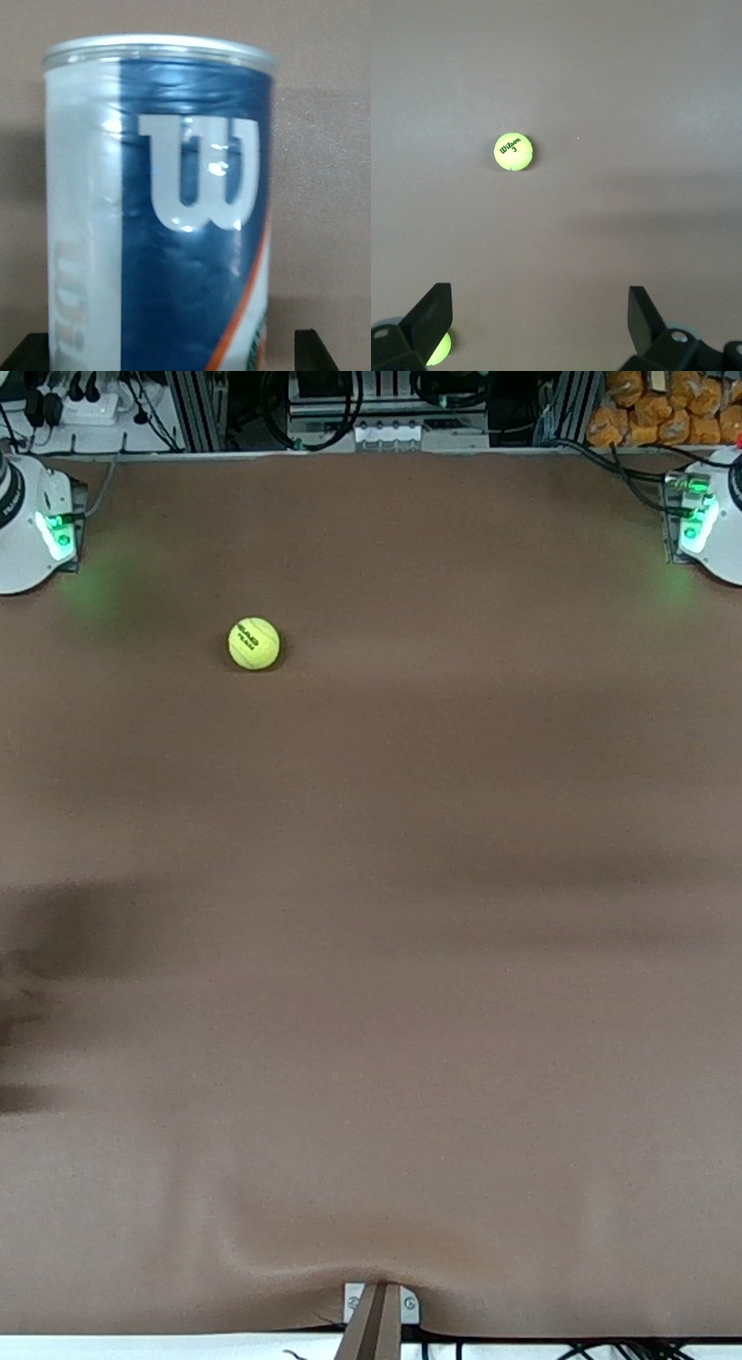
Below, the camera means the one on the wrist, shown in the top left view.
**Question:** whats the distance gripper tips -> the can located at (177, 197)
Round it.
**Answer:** Around 3in, I'd say.

